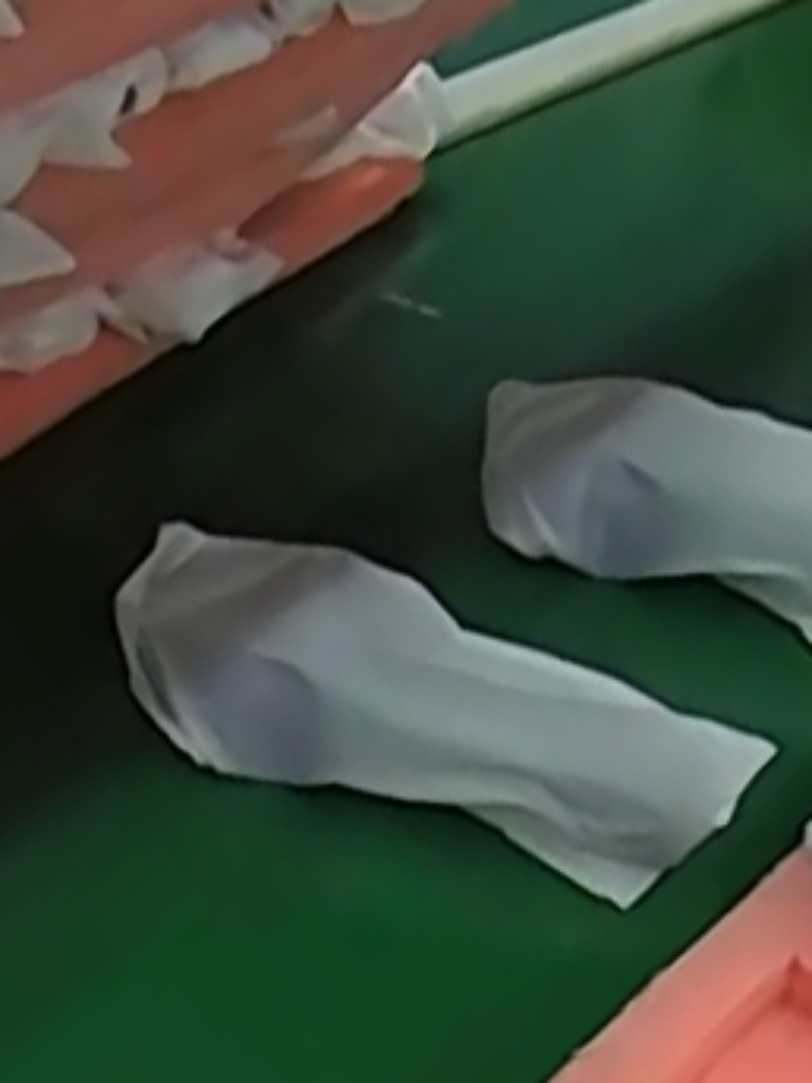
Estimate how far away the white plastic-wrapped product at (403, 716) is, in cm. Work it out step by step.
Endpoints: (113, 605), (731, 814)
Physical size ≈ 20.3 cm
Size in pixels = √((731 − 113)² + (814 − 605)²) = 652 px
Focal length ≈ 1810 px
Depth = focal length × physical size / size in pixels = 1810 × 20.3 / 652 = 56.4 cm
